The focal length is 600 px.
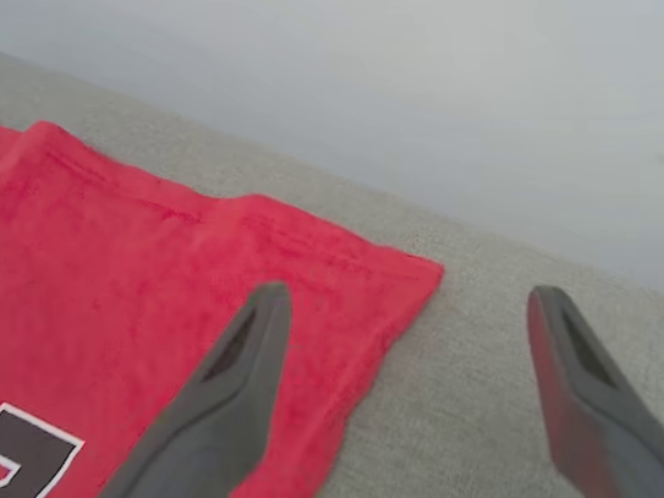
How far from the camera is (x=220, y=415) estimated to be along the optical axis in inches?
3.20

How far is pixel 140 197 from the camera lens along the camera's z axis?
350 millimetres

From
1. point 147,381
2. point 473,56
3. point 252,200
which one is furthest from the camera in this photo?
point 473,56

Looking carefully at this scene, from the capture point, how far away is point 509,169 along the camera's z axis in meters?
0.507

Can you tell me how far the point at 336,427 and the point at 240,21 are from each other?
14.90 inches

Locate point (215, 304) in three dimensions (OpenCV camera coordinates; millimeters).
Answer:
(-56, 26, 308)

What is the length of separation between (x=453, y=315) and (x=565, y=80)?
22.1cm

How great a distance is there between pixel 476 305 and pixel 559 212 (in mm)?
257

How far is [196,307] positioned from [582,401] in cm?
24.6

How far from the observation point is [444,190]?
0.563 metres

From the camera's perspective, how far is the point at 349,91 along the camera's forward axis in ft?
1.720

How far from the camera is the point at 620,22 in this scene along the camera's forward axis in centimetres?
36.3

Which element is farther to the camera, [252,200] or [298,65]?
[298,65]

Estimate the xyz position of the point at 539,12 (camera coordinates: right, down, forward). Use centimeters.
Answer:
(13.9, -15.8, 38.4)

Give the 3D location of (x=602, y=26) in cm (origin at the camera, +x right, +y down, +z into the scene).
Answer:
(17.7, -14.5, 37.0)

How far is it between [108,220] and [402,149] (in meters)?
0.287

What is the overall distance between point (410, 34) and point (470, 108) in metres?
0.077

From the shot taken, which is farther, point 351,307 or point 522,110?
point 522,110

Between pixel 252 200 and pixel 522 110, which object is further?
pixel 522 110

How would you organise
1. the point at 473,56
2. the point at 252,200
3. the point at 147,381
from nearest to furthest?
the point at 147,381, the point at 252,200, the point at 473,56

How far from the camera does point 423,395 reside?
27.4 cm

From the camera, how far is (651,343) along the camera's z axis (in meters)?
0.294

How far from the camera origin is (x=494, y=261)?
0.324m
